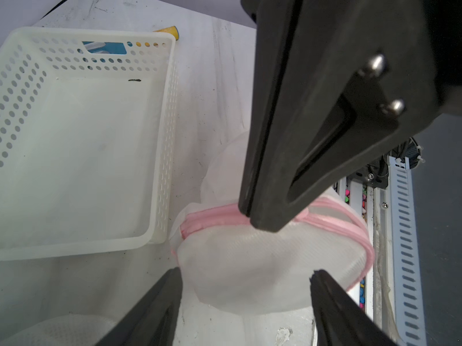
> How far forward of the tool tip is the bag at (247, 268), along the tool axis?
In the pointing direction, the distance still to close between the jaws and the bag at (247, 268) is 0.021 m.
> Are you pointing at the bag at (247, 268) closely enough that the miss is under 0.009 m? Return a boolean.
false
